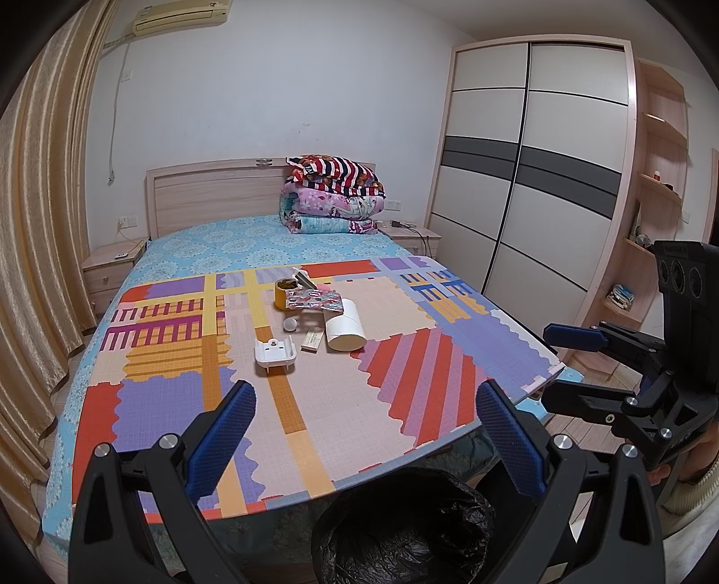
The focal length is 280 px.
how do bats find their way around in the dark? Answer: most of them use echolocation, making calls and listening for the echoes.
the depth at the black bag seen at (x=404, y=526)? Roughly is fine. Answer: Roughly 380 millimetres
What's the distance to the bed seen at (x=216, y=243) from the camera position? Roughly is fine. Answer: Roughly 1416 millimetres
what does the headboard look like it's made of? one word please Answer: wood
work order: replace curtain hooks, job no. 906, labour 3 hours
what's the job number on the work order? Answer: the job number is 906.
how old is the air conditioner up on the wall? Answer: can't tell from the photo
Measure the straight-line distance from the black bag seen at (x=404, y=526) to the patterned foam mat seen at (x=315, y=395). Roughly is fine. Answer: Roughly 320 millimetres
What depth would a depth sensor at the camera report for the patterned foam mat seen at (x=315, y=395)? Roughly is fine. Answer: Roughly 323 millimetres
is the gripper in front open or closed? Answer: it's open
